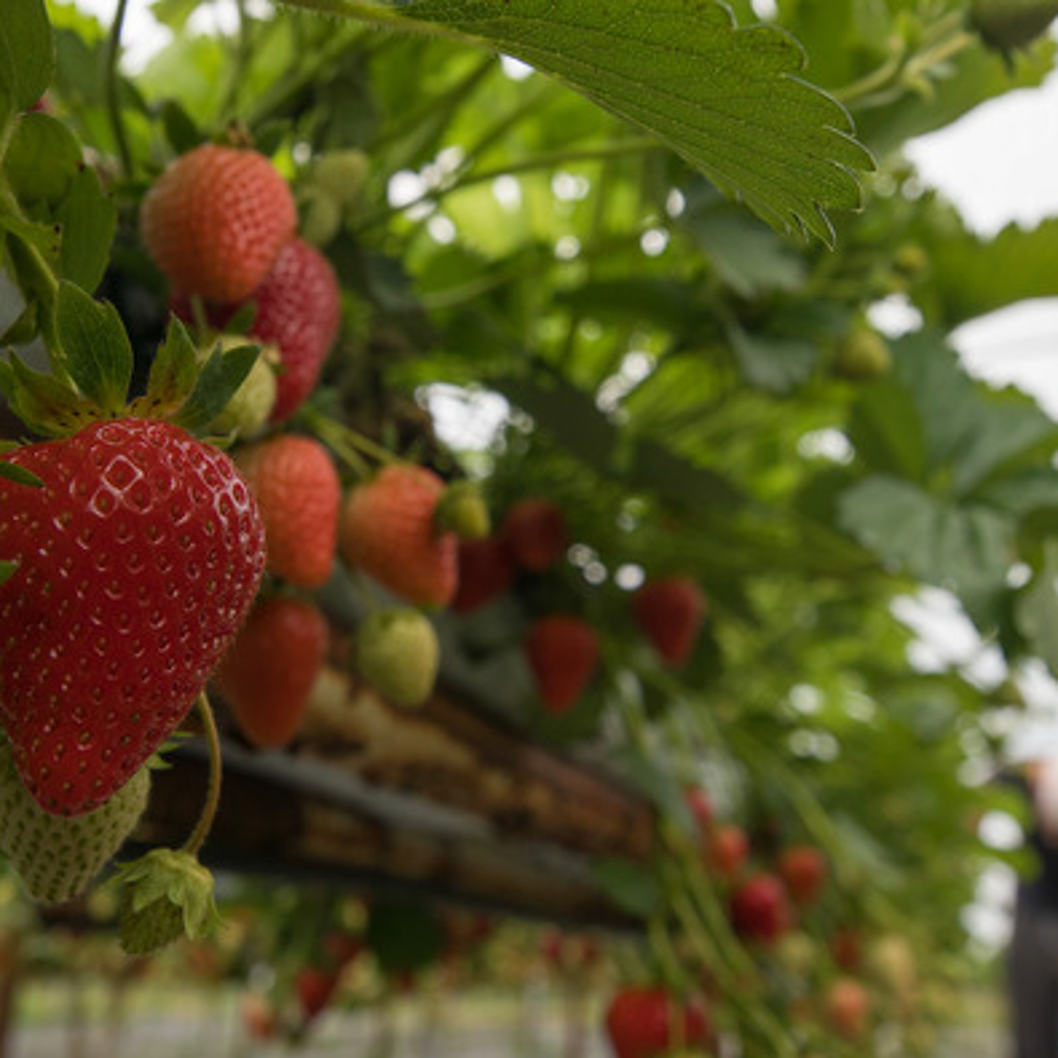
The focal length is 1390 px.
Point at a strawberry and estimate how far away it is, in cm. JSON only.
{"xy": [108, 598], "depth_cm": 16.3}
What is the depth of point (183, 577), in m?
0.166
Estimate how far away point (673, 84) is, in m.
0.185
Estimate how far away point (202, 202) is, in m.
0.240
